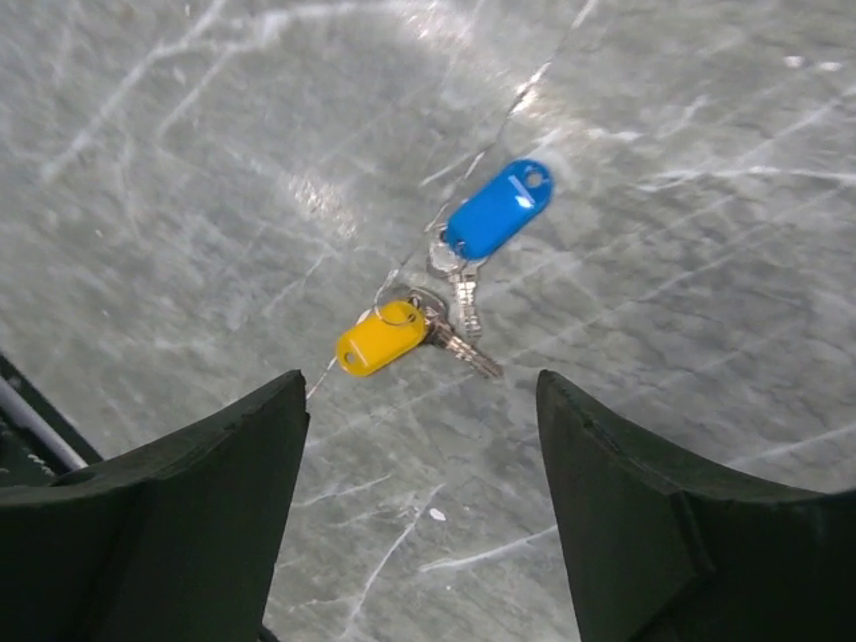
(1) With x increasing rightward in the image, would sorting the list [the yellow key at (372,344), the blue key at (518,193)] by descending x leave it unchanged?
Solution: no
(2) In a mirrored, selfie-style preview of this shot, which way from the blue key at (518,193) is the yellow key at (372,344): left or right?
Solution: right
